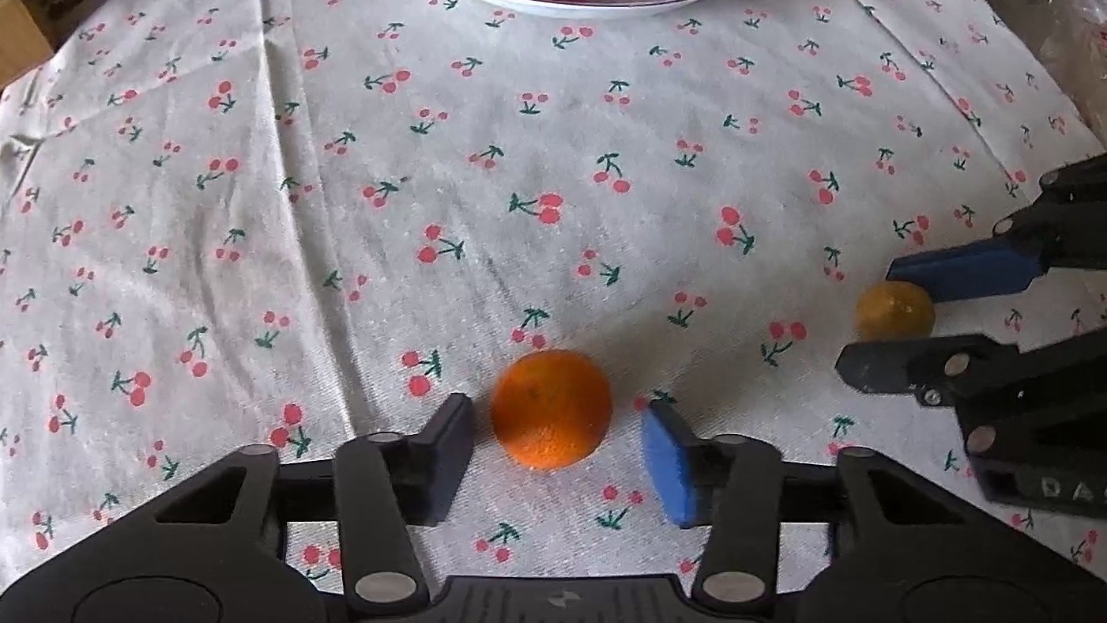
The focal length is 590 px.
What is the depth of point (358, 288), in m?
0.183
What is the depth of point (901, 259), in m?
0.177
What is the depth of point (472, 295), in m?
0.183
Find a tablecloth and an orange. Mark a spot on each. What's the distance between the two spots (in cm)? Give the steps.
Tablecloth: pixel (407, 185), depth ≈ 20.1 cm
Orange: pixel (552, 408), depth ≈ 13.8 cm
Difference in the image plane ≈ 8.2 cm
Depth difference = 20.1 − 13.8 = 6.3 cm
Distance = √(difference in the image plane² + depth difference²) = √(8.2² + 6.3²) = 10.3 cm
